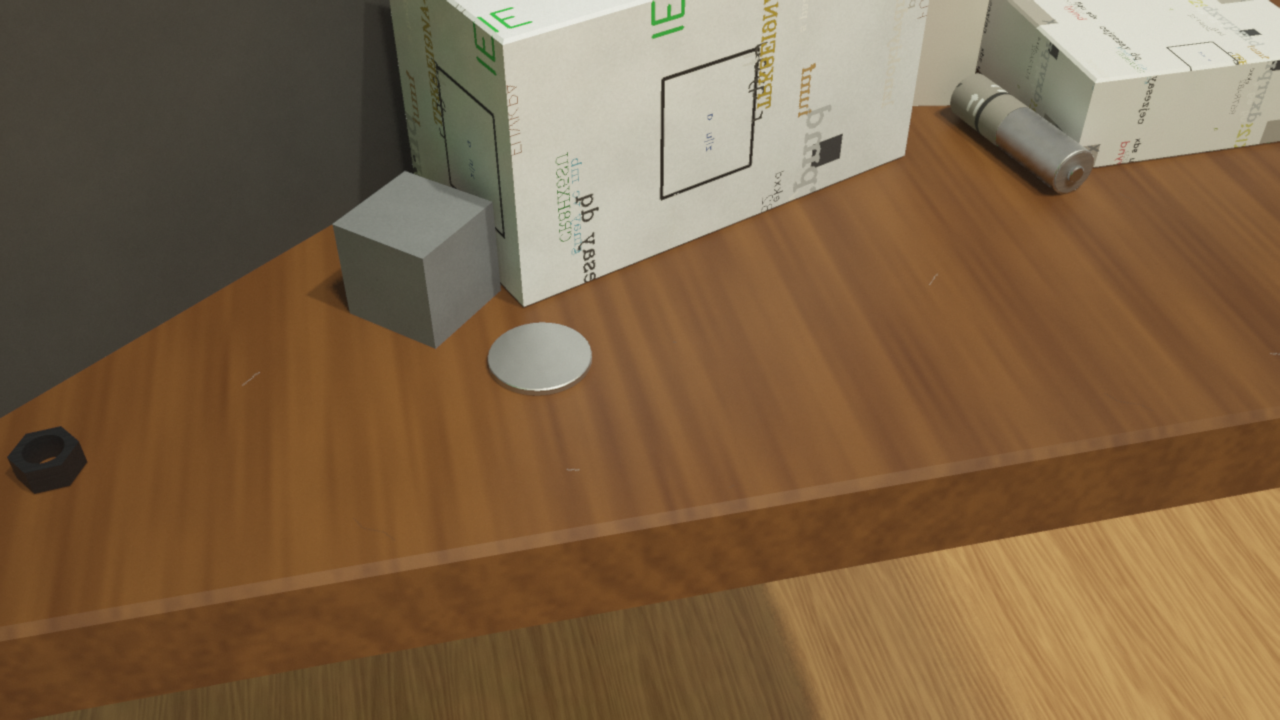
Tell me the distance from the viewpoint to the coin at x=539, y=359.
Close to 11.8 inches.
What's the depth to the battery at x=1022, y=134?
Looks like 14.2 inches.
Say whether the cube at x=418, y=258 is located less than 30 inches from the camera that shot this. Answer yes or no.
Yes
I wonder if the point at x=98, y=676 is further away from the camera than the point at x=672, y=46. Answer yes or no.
No
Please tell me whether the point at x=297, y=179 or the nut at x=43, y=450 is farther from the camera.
Probably the point at x=297, y=179.
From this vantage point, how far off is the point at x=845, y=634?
Somewhere near 39.8 inches.
